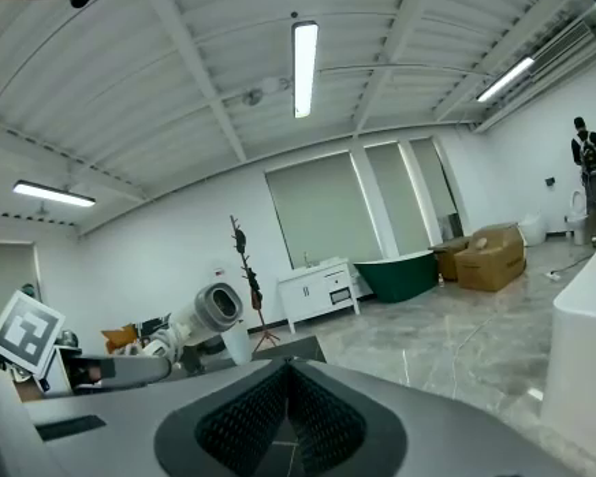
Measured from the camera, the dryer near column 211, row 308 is 0.25 m away.
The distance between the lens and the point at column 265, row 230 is 3.24 m.
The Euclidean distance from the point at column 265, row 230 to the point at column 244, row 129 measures 1.53 m.
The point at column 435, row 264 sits 2.81 m from the camera.
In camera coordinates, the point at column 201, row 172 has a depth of 3.06 m.
